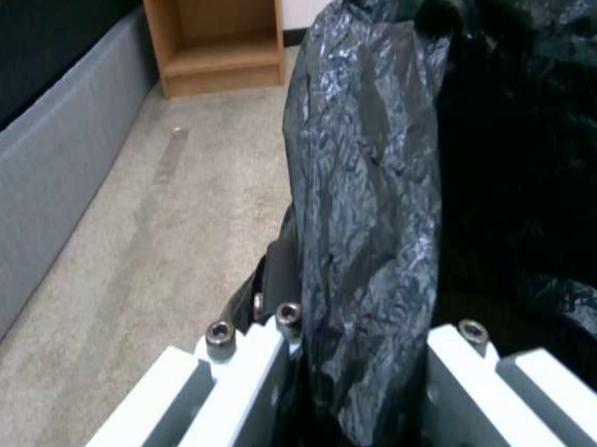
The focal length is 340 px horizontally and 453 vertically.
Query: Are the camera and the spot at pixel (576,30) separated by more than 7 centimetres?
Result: yes
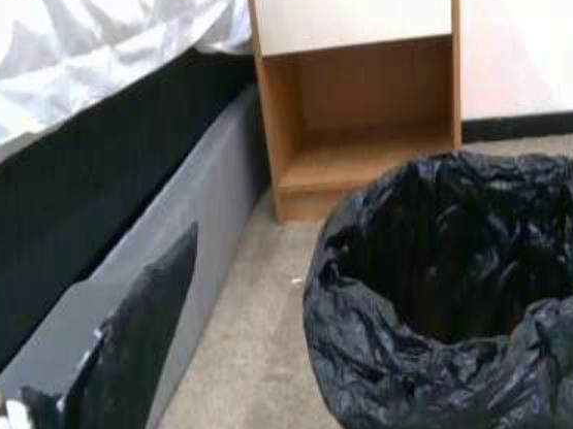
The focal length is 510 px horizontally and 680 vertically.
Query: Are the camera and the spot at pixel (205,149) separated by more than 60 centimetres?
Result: yes
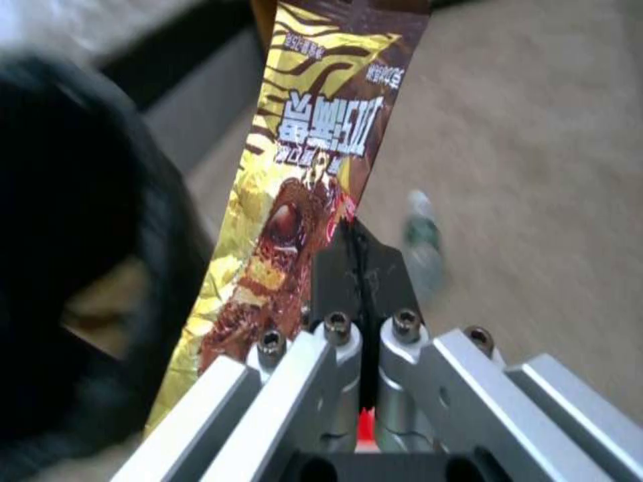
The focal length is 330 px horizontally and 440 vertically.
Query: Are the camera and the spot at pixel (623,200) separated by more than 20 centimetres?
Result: yes
